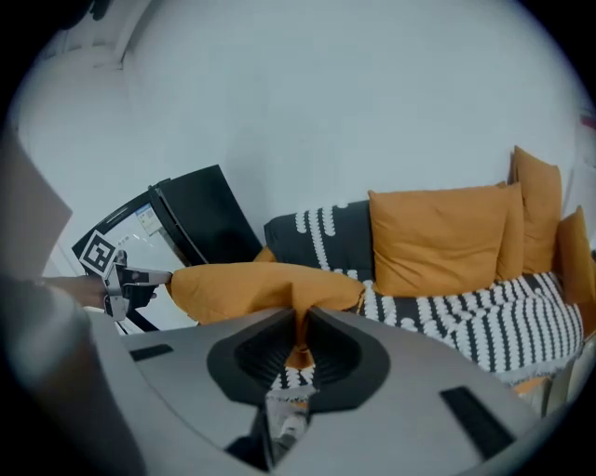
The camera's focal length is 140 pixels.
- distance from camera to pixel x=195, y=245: 21.5 in
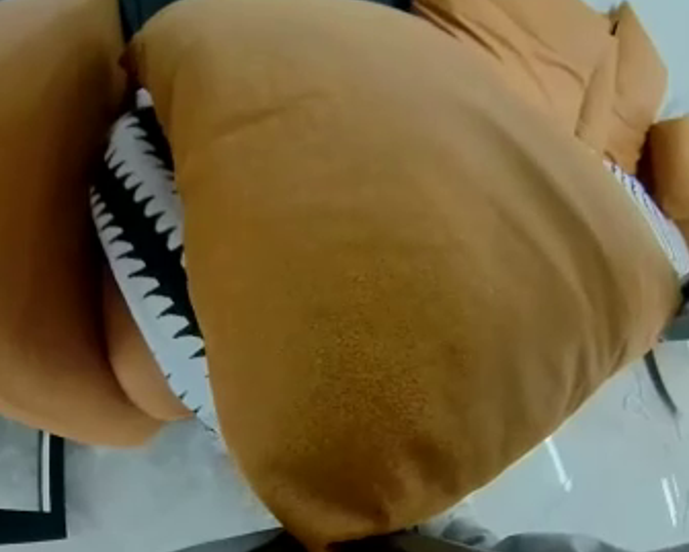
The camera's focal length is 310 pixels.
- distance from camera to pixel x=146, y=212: 8.2 in
